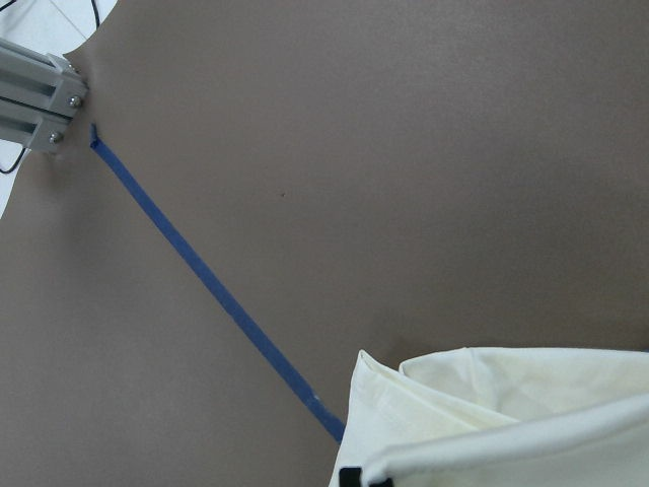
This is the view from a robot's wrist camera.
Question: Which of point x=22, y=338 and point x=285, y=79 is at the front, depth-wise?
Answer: Point x=285, y=79 is nearer the lens.

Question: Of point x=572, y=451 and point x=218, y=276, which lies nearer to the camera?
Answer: Looks like point x=572, y=451.

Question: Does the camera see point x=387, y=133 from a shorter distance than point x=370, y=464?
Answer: no

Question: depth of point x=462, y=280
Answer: Roughly 229 mm.

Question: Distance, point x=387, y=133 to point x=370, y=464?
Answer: Around 161 mm.

